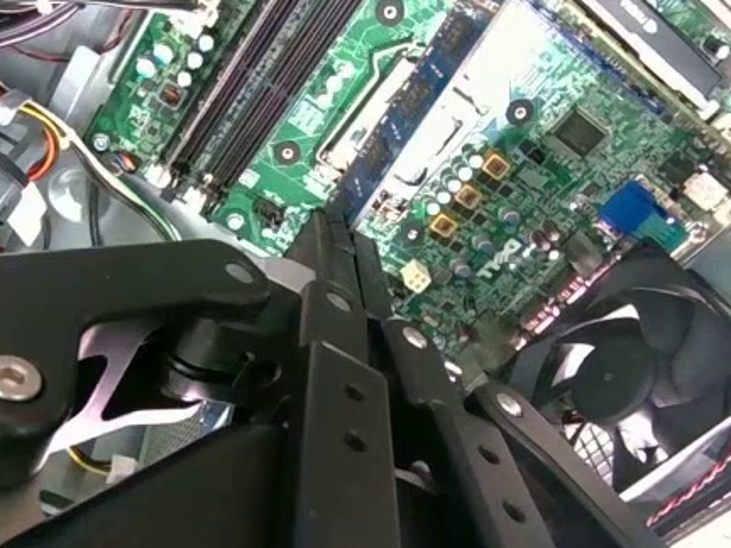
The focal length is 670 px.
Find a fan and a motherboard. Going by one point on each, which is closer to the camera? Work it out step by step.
Fan: pixel (645, 361), depth ~ 25.1 cm
Motherboard: pixel (520, 83), depth ~ 29.3 cm
Compare the depths: 25.1 < 29.3
Closer: fan
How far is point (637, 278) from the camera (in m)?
0.27
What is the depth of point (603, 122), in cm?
30.3
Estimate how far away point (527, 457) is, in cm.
11.2
